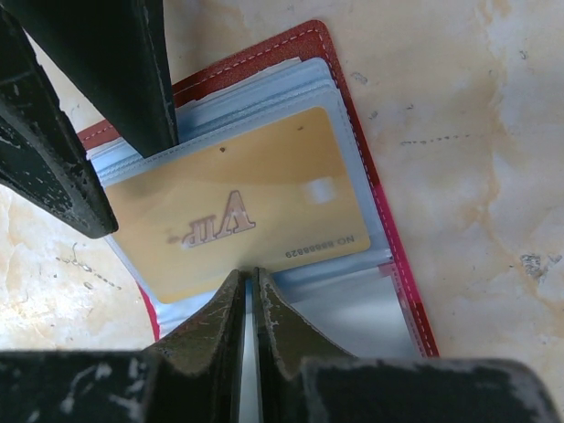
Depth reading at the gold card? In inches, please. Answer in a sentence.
In this image, the depth of the gold card is roughly 5.2 inches.
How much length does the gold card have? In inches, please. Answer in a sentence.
End to end, the gold card spans about 3.3 inches.
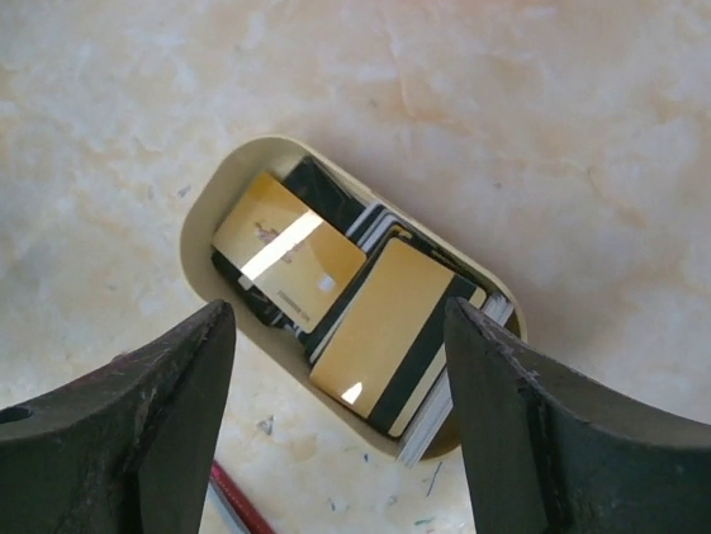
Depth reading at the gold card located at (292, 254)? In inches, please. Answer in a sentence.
In this image, the depth of the gold card located at (292, 254) is roughly 12.1 inches.
